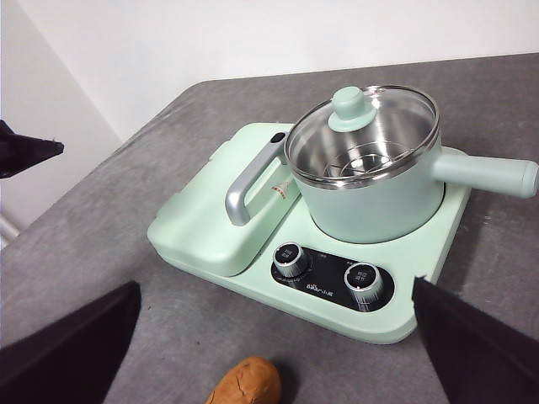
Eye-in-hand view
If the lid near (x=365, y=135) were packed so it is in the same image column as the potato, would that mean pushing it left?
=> Yes.
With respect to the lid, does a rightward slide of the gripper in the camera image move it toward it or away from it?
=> Toward it.
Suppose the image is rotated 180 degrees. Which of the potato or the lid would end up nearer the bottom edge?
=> The lid.
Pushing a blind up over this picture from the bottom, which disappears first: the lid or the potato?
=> The potato.
